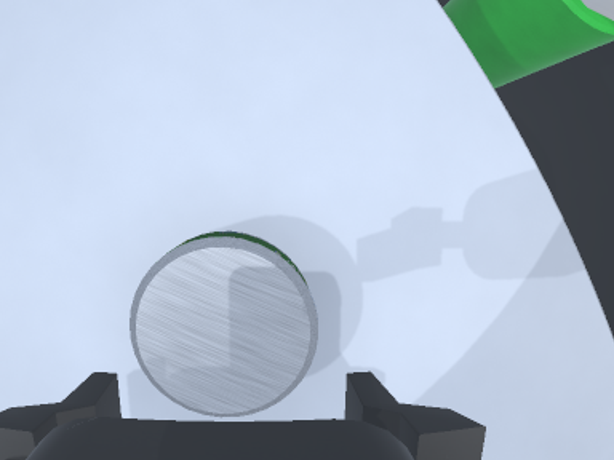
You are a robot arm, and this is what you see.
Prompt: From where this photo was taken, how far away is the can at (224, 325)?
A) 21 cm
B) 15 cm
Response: A

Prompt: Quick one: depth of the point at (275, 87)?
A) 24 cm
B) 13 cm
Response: A

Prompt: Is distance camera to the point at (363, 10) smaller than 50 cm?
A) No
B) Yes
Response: B

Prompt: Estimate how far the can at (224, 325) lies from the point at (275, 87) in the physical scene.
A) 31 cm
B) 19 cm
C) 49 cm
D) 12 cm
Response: D

